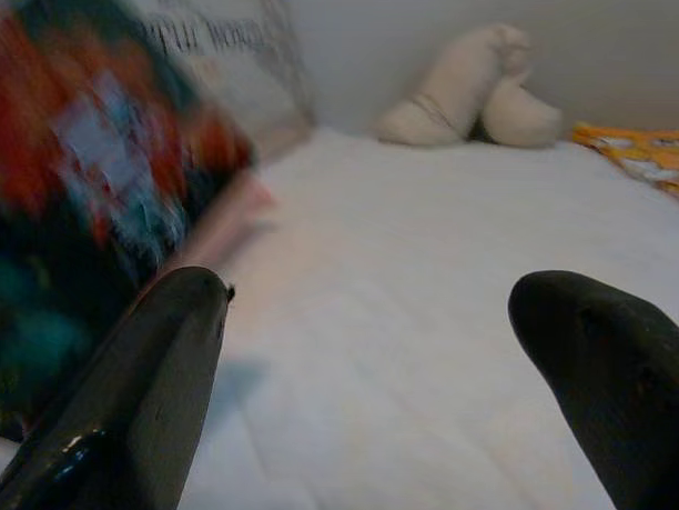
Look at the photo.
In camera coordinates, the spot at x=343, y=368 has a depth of 37.0 cm.
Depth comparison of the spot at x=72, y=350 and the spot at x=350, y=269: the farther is the spot at x=350, y=269.
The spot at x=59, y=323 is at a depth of 22.3 cm.
